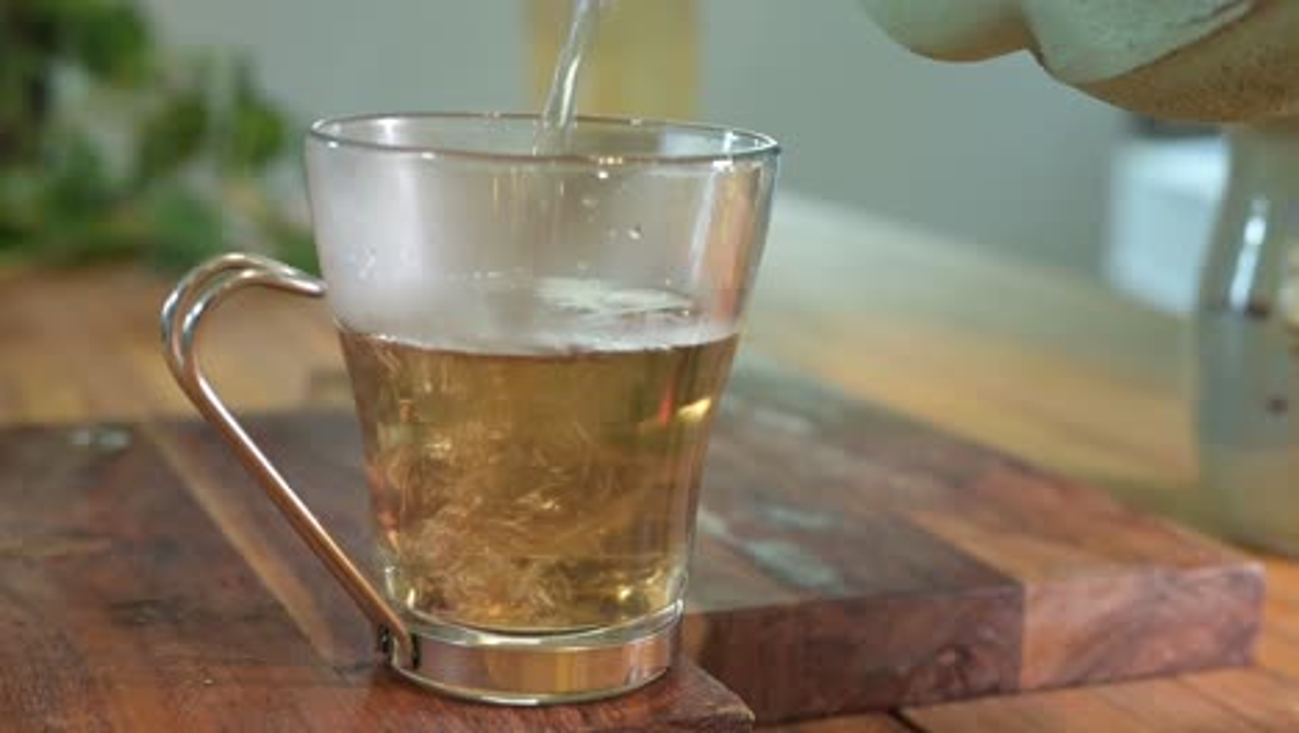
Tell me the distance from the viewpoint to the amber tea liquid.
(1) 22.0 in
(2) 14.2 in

(1)

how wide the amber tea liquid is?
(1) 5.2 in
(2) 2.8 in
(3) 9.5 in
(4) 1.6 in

(2)

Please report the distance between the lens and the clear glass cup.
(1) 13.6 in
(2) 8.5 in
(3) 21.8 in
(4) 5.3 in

(3)

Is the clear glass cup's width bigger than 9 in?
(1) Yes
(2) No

(2)

